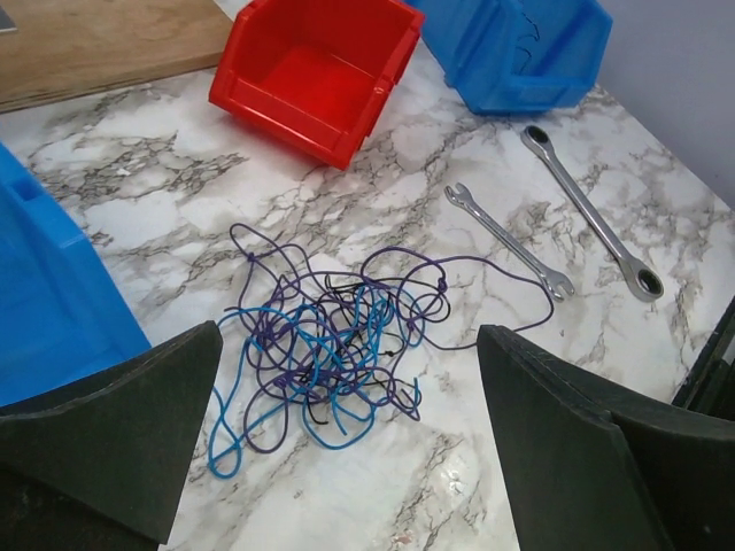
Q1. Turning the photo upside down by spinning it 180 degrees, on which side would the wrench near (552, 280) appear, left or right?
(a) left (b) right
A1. a

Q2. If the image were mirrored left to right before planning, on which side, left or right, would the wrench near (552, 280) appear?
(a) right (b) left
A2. b

